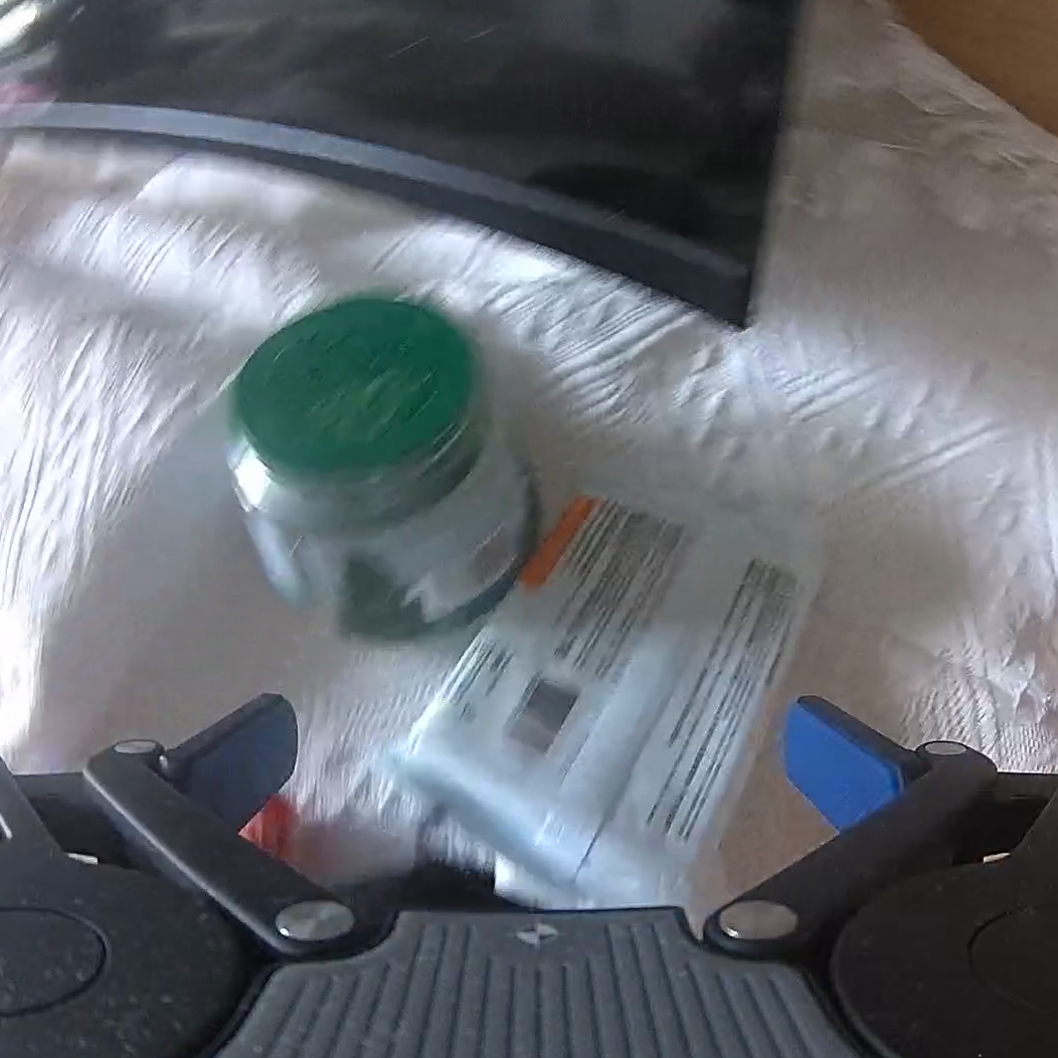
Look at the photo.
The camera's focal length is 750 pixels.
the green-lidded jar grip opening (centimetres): 6.7
